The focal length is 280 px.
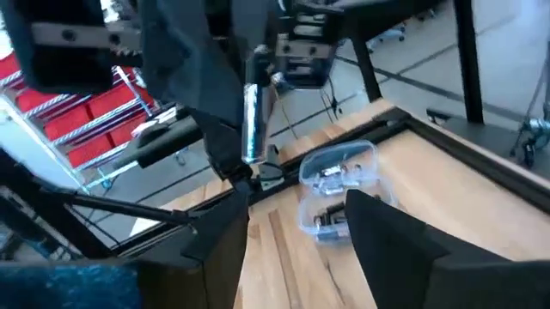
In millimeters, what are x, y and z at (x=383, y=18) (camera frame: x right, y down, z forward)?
(410, -505, 1027)

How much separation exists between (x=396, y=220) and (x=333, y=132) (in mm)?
625

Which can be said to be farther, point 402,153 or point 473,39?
point 473,39

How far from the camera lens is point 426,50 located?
8.856 ft

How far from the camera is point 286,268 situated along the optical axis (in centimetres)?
43.0

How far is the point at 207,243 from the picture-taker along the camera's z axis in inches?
2.51

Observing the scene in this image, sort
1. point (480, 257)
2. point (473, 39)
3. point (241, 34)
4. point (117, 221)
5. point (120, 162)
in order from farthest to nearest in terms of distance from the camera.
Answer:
point (117, 221), point (473, 39), point (120, 162), point (241, 34), point (480, 257)

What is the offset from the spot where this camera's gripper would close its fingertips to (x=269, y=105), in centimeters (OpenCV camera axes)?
(-1.2, -4.0, 1.2)

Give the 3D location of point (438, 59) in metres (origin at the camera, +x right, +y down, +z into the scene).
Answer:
(1.457, -0.834, 2.433)

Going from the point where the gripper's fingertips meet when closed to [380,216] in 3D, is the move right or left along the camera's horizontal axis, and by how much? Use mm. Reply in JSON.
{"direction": "right", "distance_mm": 20}

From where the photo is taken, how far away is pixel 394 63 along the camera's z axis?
2783 mm

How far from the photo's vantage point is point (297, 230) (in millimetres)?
486

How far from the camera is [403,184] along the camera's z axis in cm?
46.1

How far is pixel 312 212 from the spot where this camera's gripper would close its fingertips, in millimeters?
403

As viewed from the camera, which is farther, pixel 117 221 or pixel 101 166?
pixel 101 166

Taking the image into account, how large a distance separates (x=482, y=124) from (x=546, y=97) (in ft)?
0.907

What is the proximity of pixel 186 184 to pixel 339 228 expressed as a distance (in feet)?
7.977

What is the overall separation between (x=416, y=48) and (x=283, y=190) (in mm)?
2915

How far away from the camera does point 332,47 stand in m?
0.208

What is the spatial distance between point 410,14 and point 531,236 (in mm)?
967

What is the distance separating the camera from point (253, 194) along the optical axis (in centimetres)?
60.1

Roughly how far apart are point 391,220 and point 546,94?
1643 mm

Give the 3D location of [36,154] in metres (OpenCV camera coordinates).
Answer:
(-2.651, 0.008, 3.089)

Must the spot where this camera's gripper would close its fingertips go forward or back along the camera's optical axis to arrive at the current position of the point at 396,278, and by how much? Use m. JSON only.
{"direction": "back", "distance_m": 0.037}

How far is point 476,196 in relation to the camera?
38.4 centimetres

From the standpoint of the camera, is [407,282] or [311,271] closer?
[407,282]

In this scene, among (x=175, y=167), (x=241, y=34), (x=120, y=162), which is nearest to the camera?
(x=241, y=34)
